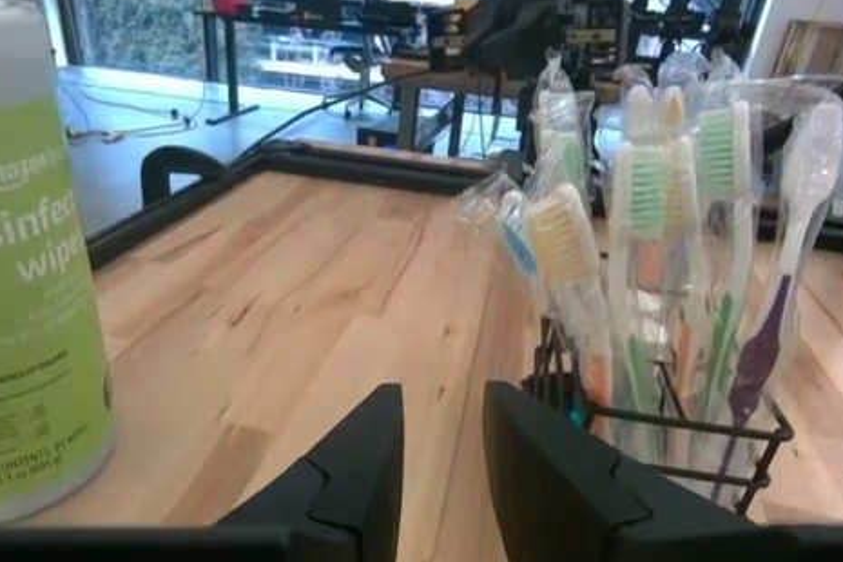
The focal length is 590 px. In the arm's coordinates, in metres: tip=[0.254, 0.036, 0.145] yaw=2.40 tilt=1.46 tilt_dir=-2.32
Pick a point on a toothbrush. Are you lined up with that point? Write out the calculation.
Toothbrush: pixel (816, 153)
Where the gripper would land, going straight down: below the picture
Gap right in the picture ≈ 0.116 m
Gap up in the picture ≈ 0.090 m
Picture right, in the arm's axes = (cos(yaw), sin(yaw)) = (cos(2.40), sin(2.40)) = (-0.737, 0.675)
Picture up, in the arm's axes = (-sin(yaw), cos(yaw)) = (-0.675, -0.737)
Move = gap right · picture right + gap up · picture up = 0.116 · (-0.737, 0.675) + 0.090 · (-0.675, -0.737) = (-0.146, 0.012) m
Goal = tip + move = (0.254, 0.036) + (-0.146, 0.012) = (0.108, 0.048) m
Distance to move = √((-0.146)² + 0.012²) = 0.146 m
Lined up (within 0.02 m)? 0.146 ≥ 0.02, so no
